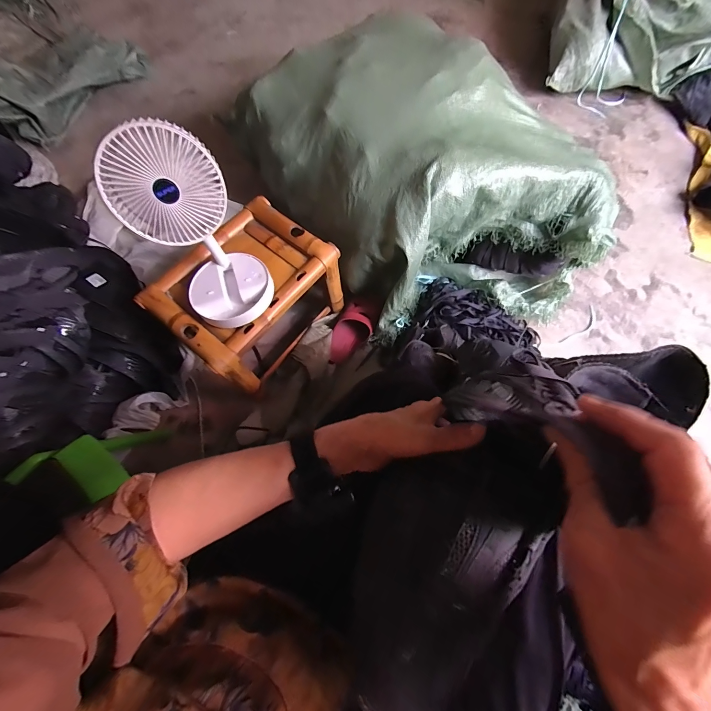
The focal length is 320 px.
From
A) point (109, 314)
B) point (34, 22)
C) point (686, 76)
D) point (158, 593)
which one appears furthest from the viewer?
point (34, 22)

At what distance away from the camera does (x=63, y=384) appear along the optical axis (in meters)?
0.690

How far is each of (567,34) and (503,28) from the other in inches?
21.76

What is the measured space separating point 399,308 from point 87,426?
775 mm

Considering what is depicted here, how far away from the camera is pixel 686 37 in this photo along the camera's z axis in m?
1.109

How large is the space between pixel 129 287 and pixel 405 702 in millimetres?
849

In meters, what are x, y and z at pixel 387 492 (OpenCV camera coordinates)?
(0.031, 0.130, 0.303)

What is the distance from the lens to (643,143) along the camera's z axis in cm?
120.2

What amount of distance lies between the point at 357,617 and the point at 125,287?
2.610 ft

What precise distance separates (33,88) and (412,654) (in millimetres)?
2024

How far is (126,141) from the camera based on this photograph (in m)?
0.427

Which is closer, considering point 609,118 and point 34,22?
point 609,118

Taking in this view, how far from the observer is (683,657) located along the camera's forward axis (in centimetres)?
12.7

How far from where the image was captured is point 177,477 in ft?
0.828

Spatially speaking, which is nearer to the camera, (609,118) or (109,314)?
(109,314)

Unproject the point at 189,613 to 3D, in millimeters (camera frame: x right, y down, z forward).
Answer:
(-158, 245, 305)

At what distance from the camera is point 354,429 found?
286mm

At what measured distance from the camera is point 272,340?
91.4cm

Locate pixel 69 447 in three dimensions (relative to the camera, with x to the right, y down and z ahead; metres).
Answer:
(-0.463, 0.149, 0.520)

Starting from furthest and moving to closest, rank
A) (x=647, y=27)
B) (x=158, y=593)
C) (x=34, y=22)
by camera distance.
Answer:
1. (x=34, y=22)
2. (x=647, y=27)
3. (x=158, y=593)

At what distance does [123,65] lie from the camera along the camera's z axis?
1.437 meters

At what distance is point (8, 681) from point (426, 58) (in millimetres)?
1059
